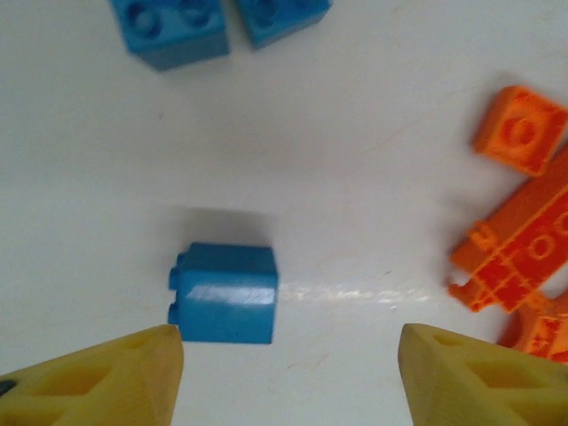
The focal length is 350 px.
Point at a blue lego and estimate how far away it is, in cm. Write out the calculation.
Pixel: (225, 284)
Opposite edges: (177, 291), (276, 295)
Size in pixels = √((276 − 177)² + (295 − 291)²) = 99 px
Real size ≈ 3.8 cm
Distance = focal length × real size / size in pixels = 350 × 3.8 / 99 = 13.4 cm
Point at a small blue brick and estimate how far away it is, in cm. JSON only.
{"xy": [271, 19], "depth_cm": 12.5}
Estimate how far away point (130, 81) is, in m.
0.14
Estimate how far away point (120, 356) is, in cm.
7.3
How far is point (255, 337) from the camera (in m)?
0.14
